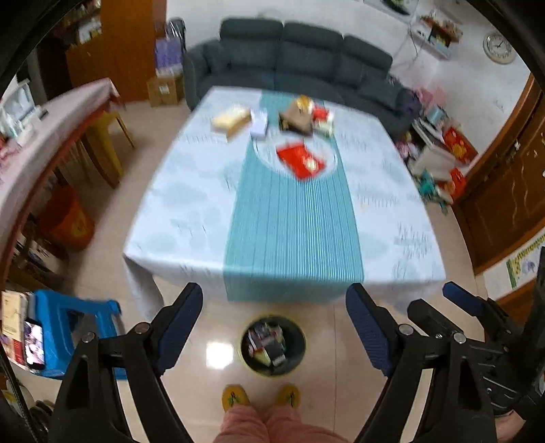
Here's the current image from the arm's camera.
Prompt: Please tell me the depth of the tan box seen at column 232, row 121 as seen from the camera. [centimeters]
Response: roughly 43.6 cm

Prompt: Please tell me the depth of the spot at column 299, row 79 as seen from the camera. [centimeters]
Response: roughly 152.0 cm

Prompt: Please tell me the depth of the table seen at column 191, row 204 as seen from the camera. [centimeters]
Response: roughly 35.1 cm

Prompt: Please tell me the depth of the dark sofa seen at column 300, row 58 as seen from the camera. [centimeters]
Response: roughly 148.2 cm

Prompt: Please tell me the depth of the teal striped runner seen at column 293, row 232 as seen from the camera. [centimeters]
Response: roughly 35.2 cm

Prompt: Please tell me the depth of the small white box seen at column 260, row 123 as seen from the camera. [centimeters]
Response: roughly 45.5 cm

